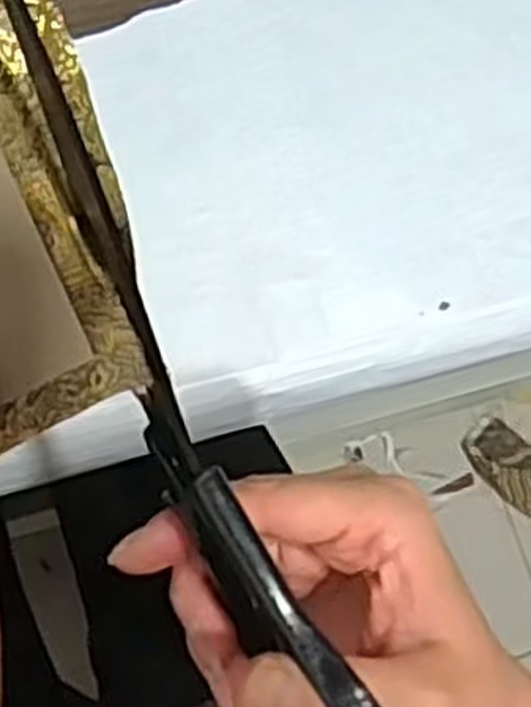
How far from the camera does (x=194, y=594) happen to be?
0.32 metres

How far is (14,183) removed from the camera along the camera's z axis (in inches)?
9.07

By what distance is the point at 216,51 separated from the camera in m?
0.49

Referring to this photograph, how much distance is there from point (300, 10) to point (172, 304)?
0.529ft

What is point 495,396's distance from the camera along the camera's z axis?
1.23 metres

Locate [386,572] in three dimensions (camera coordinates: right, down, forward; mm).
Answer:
(34, 63, 322)

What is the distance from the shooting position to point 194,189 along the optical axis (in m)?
0.47

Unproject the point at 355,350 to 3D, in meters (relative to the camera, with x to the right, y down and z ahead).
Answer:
(0.037, -0.002, 0.463)

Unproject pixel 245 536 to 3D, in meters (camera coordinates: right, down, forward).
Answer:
(-0.006, 0.046, 0.279)

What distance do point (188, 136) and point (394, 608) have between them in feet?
0.80

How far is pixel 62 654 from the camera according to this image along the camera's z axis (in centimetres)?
64.9

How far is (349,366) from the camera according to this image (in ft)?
1.52

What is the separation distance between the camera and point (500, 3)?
0.52 m

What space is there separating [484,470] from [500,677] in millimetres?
886

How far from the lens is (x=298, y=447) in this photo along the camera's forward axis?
45.36 inches

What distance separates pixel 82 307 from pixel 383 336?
234 mm
